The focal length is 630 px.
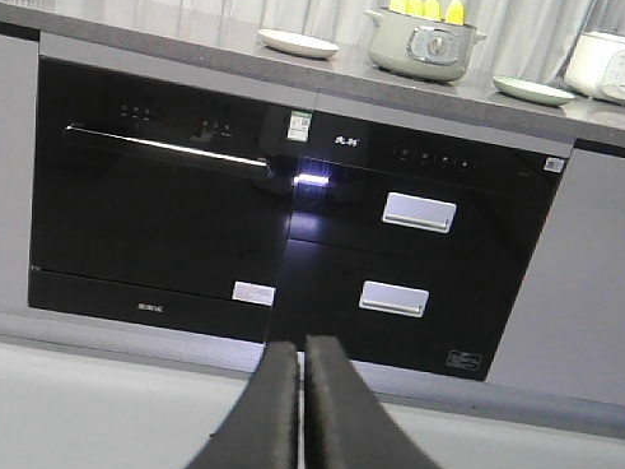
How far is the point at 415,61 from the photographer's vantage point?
1427 millimetres

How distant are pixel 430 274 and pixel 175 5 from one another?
1099 mm

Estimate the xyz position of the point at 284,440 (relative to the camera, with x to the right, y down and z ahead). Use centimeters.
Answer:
(-0.4, 2.7, 8.4)

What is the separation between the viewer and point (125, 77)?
1.323 meters

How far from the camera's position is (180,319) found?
5.160ft

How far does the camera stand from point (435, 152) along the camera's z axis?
4.661 ft

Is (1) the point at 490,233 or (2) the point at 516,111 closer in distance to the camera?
(2) the point at 516,111

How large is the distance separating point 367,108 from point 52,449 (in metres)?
0.967

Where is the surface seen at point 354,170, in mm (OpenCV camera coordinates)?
(95, -147, 1431)

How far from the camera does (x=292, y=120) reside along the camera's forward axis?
54.29 inches

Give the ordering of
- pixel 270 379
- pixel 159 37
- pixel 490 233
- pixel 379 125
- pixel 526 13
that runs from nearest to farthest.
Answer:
1. pixel 270 379
2. pixel 159 37
3. pixel 379 125
4. pixel 490 233
5. pixel 526 13

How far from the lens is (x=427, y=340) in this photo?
162.9 cm

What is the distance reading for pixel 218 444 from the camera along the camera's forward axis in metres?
0.085

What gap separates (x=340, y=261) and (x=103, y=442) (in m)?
0.660

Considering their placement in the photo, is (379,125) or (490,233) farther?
(490,233)

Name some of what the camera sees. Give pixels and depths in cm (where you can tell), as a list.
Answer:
- grey pot (420, 49): 141.1 cm
- white plate (298, 42)
- pale green plate (535, 92): 147.7 cm
- white appliance (621, 35): 182.1 cm

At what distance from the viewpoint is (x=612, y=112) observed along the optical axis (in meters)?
1.642

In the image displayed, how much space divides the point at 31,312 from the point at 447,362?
3.477 feet
